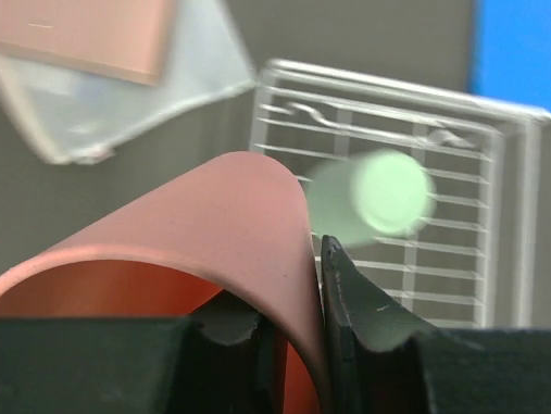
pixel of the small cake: can't see any small cake
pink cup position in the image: 211,235
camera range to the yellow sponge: not in the image
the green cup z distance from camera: 298mm
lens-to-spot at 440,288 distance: 480mm
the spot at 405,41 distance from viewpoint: 489mm
